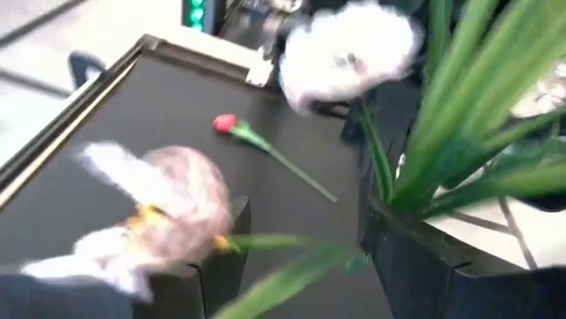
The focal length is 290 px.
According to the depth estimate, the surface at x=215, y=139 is 62 cm from the camera.
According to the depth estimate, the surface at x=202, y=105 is 68 cm from the camera.
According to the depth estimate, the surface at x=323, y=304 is 47 cm from the camera.
